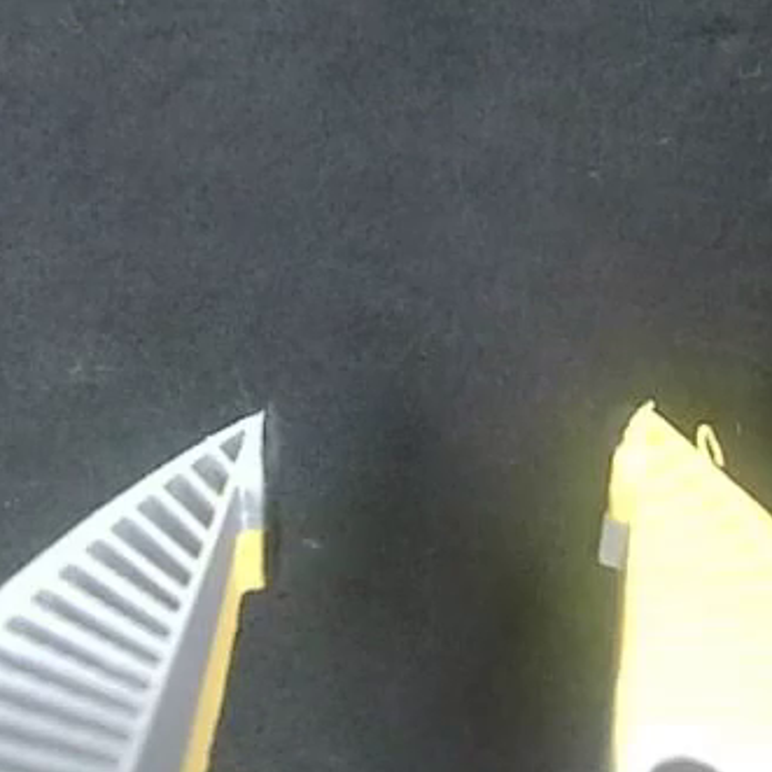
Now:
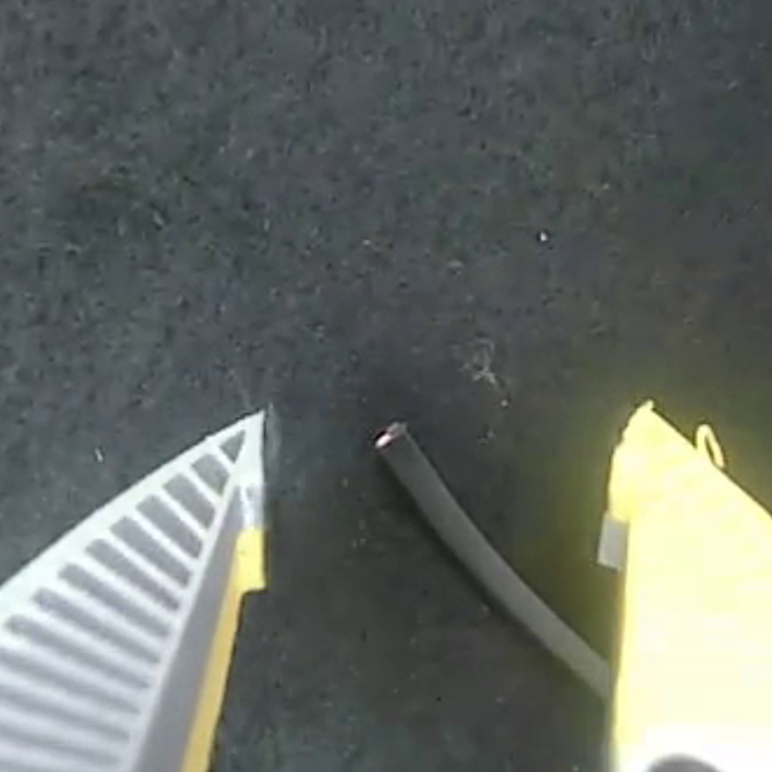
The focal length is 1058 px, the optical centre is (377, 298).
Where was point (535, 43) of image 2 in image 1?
[763, 260]
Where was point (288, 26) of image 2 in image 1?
[558, 206]
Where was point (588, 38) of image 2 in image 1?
out of view
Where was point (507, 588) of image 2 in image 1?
hidden
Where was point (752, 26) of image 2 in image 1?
out of view
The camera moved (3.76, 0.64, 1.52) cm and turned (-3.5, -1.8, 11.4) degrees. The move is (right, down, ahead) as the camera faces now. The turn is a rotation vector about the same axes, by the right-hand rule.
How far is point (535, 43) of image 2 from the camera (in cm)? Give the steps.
Same point in image 1: (763, 260)
Lens distortion: small
Without the rotation = (763, 260) rotated by (3.5, 1.8, -11.4) degrees = (782, 114)
Shift in x = 782 - 535 = 247 px
Pixels from centre = 782 - 377 = 405 px
Depth = (focal length · move right - pixels from centre · move ahead) / shift = (1058 · 3.76 - 405 · 1.52) / 247 = (3978.08 - 615.6) / 247 = 3362.48 / 247 = 13.6 cm
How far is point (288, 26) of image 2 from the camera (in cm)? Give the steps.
Same point in image 1: (558, 206)
Lens distortion: small
Without the rotation = (558, 206) rotated by (3.5, 1.8, -11.4) degrees = (565, 102)
Shift in x = 565 - 288 = 277 px
Pixels from centre = 565 - 377 = 188 px
Depth = (focal length · move right - pixels from centre · move ahead) / shift = (1058 · 3.76 - 188 · 1.52) / 277 = (3978.08 - 285.76) / 277 = 3692.32 / 277 = 13.3 cm
